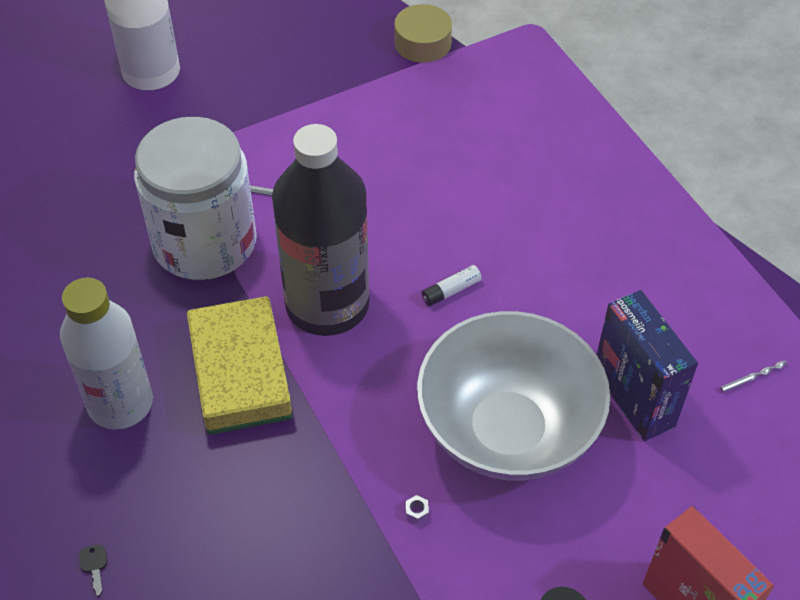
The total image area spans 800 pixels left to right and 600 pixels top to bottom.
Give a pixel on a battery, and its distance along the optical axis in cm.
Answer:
[451,285], 102.0 cm

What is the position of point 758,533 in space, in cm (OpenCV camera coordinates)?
(25.8, 16.8, 90.6)

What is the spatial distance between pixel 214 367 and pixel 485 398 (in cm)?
20.8

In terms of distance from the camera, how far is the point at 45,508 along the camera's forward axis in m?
0.916

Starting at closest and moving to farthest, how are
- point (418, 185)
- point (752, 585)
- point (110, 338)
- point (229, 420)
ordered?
point (752, 585) → point (110, 338) → point (229, 420) → point (418, 185)

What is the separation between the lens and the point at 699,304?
1.026 meters

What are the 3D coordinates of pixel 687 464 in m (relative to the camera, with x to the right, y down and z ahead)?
(0.214, 0.123, 0.939)

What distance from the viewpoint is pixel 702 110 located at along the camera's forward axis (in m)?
2.107

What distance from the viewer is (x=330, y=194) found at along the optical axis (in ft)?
2.922

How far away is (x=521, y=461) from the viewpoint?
0.934m

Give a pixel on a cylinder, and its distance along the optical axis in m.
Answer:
(423, 33), 1.179 m

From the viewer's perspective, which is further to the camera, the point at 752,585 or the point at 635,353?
the point at 635,353

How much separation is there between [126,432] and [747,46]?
1585 millimetres

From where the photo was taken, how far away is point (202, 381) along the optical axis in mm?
948

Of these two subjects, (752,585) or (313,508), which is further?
(313,508)

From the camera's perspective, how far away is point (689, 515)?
81.5cm

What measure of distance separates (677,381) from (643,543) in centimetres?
11.9

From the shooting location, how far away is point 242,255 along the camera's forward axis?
1.034m

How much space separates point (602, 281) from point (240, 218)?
0.301 metres
